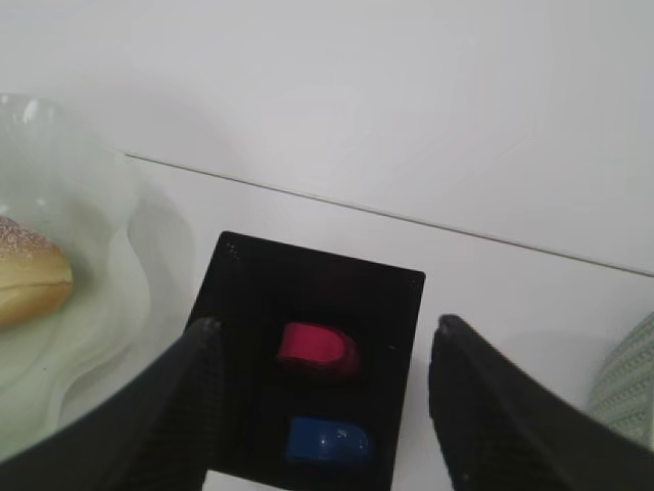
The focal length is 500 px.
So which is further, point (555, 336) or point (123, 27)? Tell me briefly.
I'd go with point (123, 27).
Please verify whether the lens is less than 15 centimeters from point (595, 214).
No.
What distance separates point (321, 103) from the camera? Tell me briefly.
I'd say 33.7 centimeters.
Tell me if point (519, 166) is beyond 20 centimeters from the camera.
Yes.
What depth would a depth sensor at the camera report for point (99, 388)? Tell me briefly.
Somewhere near 26.0 centimeters.
